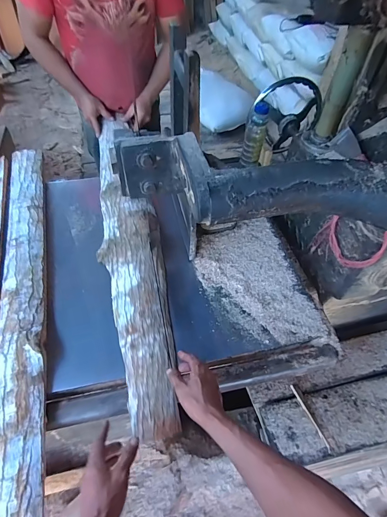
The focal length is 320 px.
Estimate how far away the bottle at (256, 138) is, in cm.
98.0
